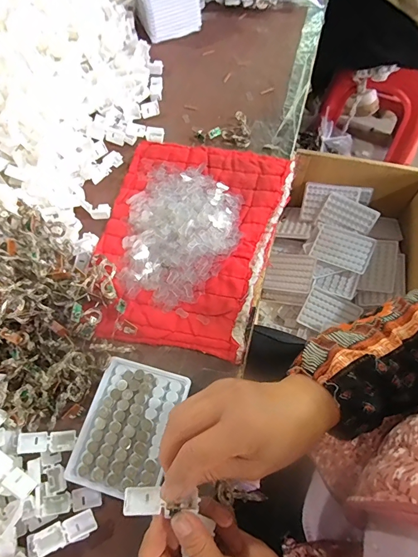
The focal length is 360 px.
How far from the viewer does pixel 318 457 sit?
1.393 ft

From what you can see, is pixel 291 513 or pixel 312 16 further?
pixel 312 16

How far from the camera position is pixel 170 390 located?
376mm

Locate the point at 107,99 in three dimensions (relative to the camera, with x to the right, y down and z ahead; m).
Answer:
(-0.158, -0.275, 0.572)

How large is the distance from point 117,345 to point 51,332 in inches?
2.96

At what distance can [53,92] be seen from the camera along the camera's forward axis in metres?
0.522

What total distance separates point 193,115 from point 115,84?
0.129 metres

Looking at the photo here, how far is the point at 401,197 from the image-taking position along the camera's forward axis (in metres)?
0.842

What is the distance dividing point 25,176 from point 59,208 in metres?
0.054

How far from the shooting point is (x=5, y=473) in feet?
1.059

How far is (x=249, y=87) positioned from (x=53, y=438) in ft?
1.920

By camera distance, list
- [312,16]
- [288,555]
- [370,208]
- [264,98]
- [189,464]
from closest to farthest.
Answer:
[189,464], [288,555], [264,98], [312,16], [370,208]

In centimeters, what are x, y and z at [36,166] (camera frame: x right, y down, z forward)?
(-23.0, -14.7, 48.2)

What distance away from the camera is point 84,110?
559mm

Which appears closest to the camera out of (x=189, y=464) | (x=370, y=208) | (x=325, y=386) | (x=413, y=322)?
(x=189, y=464)

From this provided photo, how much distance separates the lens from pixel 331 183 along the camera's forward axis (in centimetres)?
88.1

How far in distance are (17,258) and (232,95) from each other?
0.422m

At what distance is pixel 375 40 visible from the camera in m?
0.945

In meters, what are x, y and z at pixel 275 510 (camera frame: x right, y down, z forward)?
(0.096, 0.338, 0.492)

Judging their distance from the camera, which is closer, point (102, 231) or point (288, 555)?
point (288, 555)

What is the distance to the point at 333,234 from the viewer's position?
2.853ft

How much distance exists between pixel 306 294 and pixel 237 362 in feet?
1.594
